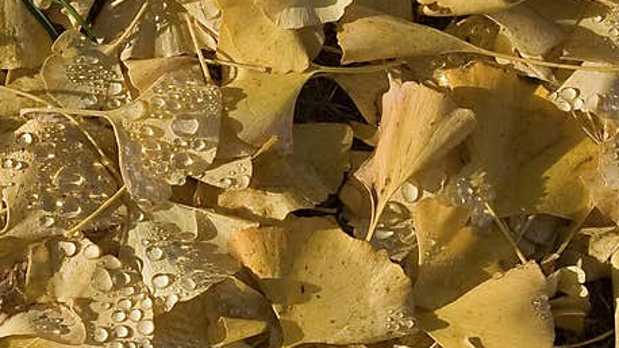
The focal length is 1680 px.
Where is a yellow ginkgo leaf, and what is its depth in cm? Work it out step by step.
Pixel: (326, 282)
Edges: (233, 236), (412, 327)
Apparent size = √((412 - 233)² + (327 - 236)²) = 201 px
True size ≈ 6.2 cm
Distance = focal length · true size / apparent size = 1680 · 6.2 / 201 = 51.8 cm
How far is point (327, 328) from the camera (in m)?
0.520
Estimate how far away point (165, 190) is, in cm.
51.9
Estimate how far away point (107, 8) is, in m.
0.536
